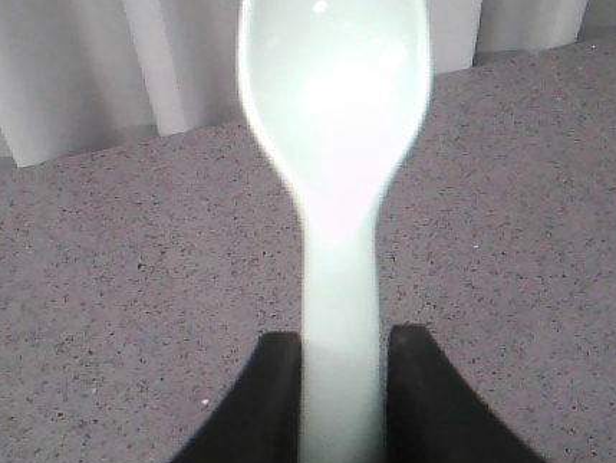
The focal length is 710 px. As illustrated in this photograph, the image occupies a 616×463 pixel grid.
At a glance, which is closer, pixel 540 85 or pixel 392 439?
pixel 392 439

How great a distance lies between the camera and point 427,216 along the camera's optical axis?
1.891ft

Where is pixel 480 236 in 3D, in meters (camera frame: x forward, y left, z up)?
(0.560, -0.136, -0.004)

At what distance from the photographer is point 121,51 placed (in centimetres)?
61.4

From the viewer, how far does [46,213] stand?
1.977 ft

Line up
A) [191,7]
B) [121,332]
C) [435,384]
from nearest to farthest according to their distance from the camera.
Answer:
1. [435,384]
2. [121,332]
3. [191,7]

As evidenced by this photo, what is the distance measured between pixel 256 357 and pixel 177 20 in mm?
524

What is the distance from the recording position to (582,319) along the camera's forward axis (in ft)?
1.66

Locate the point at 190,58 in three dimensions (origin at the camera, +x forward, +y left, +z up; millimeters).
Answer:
(620, 102, 150)

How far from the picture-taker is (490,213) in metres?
0.57

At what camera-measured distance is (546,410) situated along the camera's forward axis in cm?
46.5

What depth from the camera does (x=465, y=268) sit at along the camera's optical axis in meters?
0.54

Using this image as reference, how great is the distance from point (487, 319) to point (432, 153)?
17.3 cm

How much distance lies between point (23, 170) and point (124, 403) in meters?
0.26

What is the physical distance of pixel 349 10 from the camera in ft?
0.57

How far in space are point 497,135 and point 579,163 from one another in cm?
7.4

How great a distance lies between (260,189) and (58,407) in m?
0.23

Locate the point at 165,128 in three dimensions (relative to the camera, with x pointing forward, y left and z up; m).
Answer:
(0.656, 0.130, 0.094)

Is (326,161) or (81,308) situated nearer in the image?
(326,161)

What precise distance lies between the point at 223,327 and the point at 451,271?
6.90 inches

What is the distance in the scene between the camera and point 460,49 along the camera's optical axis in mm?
682

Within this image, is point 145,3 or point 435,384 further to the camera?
point 145,3

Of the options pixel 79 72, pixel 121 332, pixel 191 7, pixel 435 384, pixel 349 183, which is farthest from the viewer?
pixel 79 72
